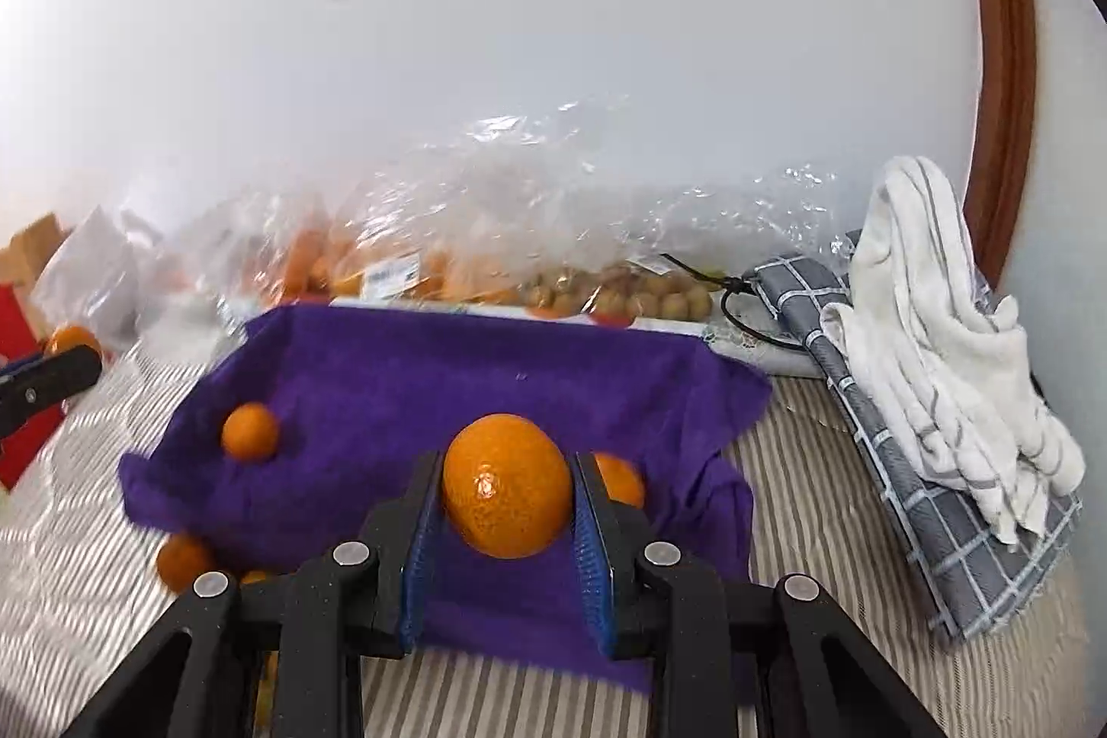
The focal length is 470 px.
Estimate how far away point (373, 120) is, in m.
0.43
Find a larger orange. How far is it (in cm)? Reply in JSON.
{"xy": [507, 492], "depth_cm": 10.0}
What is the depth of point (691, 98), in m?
0.36
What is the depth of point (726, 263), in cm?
34.9
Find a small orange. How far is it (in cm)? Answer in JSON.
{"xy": [249, 433], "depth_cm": 26.1}
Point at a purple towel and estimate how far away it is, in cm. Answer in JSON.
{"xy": [364, 389], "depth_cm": 32.4}
